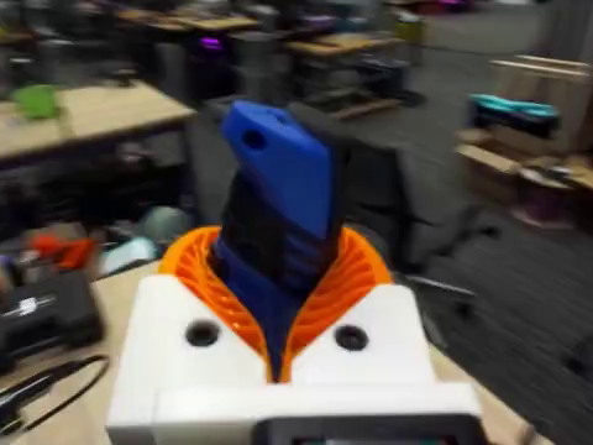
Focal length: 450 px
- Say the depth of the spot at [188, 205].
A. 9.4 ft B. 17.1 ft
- A
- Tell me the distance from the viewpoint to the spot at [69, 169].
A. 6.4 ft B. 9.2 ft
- B
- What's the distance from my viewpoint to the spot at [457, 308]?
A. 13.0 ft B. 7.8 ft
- B
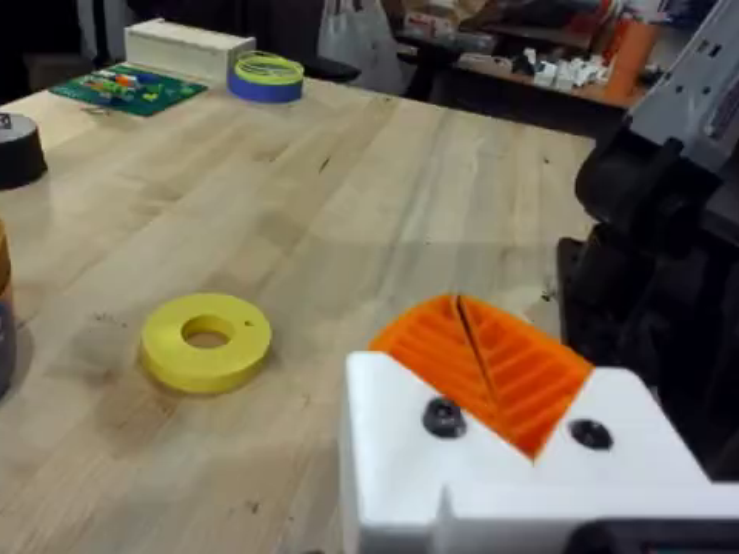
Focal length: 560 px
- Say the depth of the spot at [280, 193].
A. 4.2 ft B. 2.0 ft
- B
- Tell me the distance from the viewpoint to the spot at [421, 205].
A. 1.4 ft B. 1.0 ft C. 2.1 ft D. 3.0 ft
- C
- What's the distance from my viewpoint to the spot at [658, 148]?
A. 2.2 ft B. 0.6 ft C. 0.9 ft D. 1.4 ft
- D
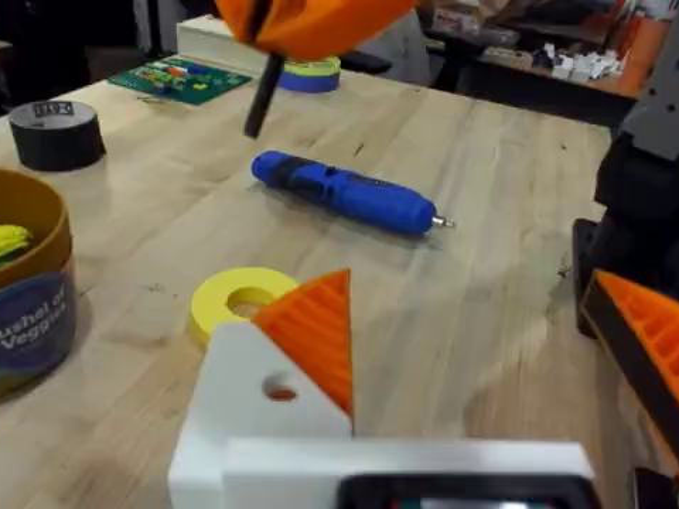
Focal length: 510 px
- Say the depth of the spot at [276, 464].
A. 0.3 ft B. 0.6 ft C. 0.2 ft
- A
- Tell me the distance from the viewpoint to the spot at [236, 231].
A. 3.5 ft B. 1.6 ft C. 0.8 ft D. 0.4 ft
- B
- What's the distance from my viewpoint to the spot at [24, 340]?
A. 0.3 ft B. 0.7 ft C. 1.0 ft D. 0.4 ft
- C
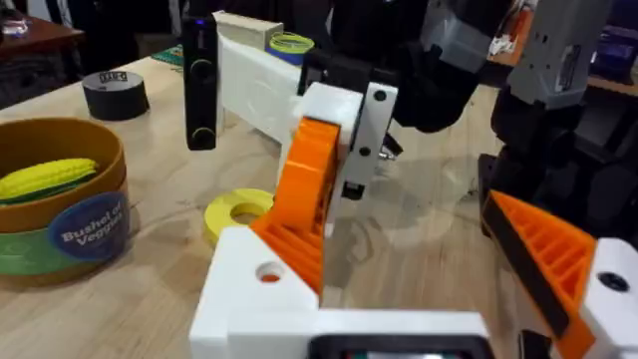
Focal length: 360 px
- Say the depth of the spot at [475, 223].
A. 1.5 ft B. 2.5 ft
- A
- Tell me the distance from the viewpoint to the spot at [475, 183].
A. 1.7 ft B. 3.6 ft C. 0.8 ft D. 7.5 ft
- A
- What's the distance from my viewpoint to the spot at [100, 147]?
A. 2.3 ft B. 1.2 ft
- B
